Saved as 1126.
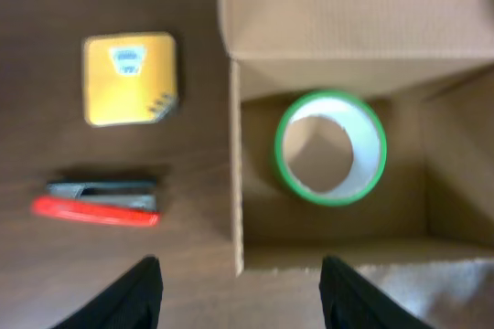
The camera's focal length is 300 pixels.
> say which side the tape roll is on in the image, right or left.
right
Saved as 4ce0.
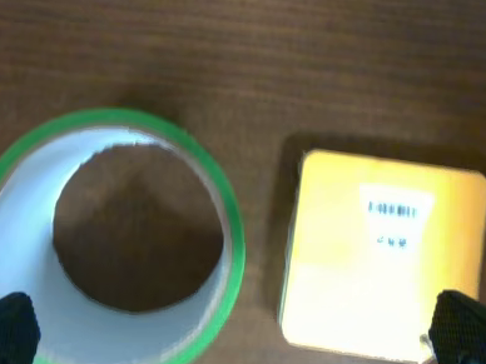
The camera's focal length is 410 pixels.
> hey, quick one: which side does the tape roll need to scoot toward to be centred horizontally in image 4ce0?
right
